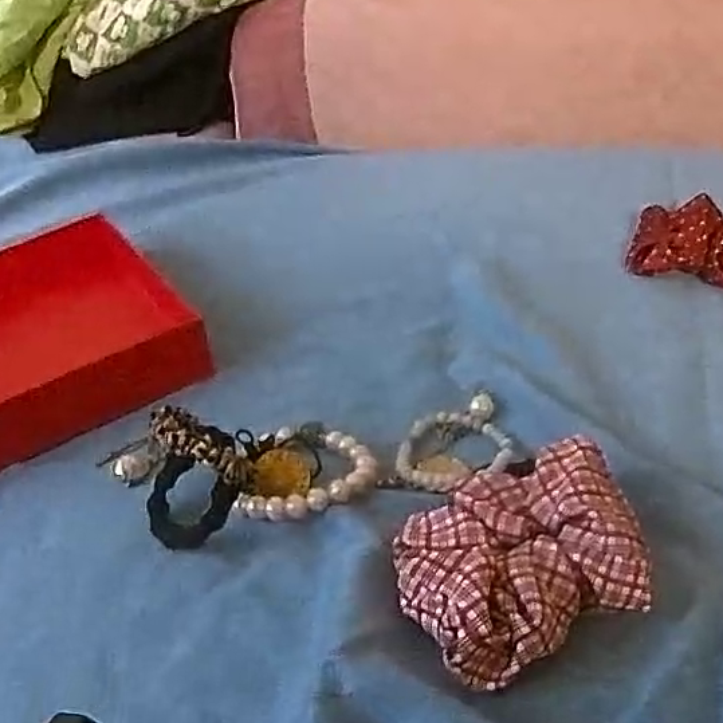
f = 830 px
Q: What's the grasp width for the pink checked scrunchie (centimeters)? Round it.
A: 8
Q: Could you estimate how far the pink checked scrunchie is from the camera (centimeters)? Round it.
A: 26
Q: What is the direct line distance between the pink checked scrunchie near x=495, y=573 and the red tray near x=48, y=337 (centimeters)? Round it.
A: 37
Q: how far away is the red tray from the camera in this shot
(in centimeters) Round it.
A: 48
